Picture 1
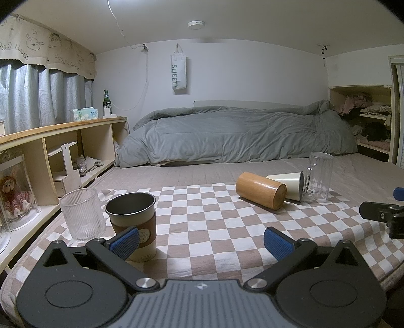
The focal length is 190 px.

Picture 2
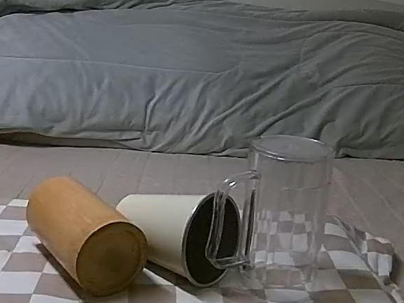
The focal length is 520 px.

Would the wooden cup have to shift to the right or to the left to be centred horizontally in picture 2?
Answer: Right
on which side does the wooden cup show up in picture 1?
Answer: Right
